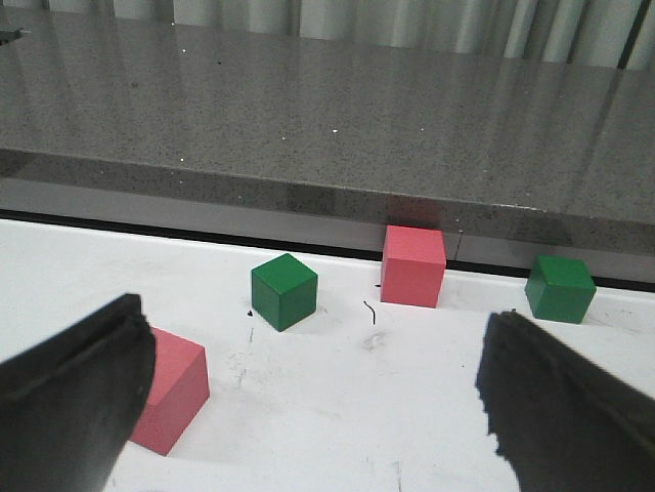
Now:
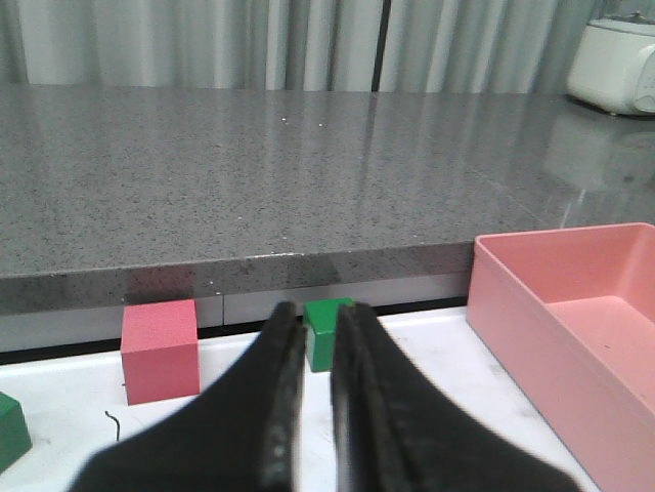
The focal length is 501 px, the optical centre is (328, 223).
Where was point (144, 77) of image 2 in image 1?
[393, 38]
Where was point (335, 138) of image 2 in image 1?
[577, 112]
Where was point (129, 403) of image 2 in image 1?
[381, 300]
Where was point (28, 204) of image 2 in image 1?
[317, 134]
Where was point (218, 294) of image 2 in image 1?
[459, 232]
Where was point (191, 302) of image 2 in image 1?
[439, 233]
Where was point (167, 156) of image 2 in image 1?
[418, 110]
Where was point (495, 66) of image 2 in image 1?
out of view
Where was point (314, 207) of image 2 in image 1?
[556, 172]
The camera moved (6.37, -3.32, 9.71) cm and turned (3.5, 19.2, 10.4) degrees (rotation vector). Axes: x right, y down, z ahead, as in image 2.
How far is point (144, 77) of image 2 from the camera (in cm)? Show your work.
Match in image 1: (393, 38)
Lens distortion: small
Without the rotation = (393, 38) rotated by (-3.5, -19.2, -10.4) degrees = (192, 75)
Disparity in x = 192 − 144 = 48 px
Pixels from centre = 192 − 328 = -136 px
Depth = (focal length × move right − pixels from centre × move ahead) ÷ disparity = (501 × 6.37 − (-136) × 9.71) ÷ 48 = (3191.37 − (-1320.56)) ÷ 48 = 4511.93 ÷ 48 = 94.0 cm
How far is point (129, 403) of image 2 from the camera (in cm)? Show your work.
Match in image 1: (381, 300)
Lens distortion: small
Without the rotation = (381, 300) rotated by (-3.5, -19.2, -10.4) degrees = (228, 338)
Disparity in x = 228 − 129 = 99 px
Pixels from centre = 228 − 328 = -100 px
Depth = (focal length × move right − pixels from centre × move ahead) ÷ disparity = (501 × 6.37 − (-100) × 9.71) ÷ 99 = (3191.37 − (-971)) ÷ 99 = 4162.37 ÷ 99 = 42.0 cm
